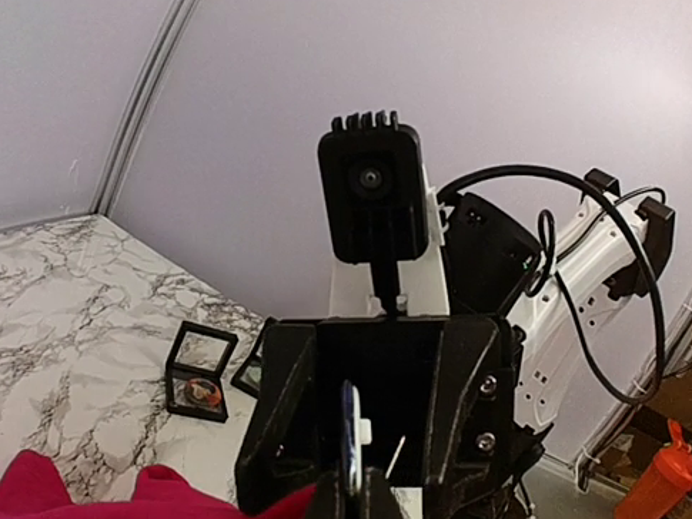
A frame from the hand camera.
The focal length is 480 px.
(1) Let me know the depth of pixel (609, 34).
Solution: Its depth is about 622mm.
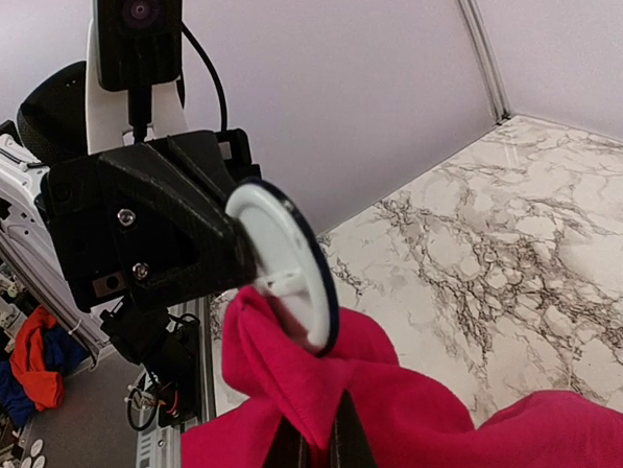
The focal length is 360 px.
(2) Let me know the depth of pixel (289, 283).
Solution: Its depth is about 72mm.
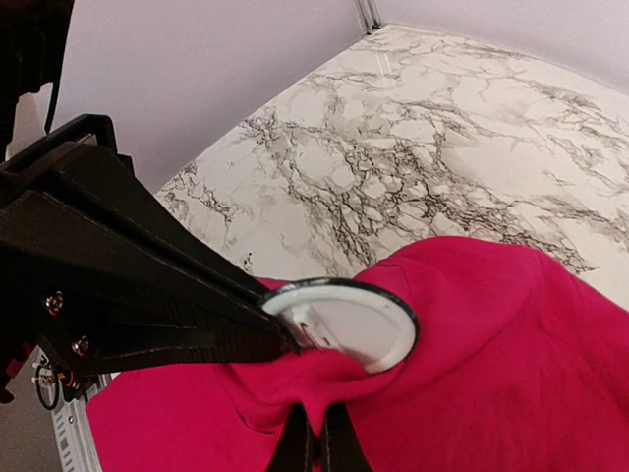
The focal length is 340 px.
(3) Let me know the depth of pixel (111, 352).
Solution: Its depth is about 90mm.
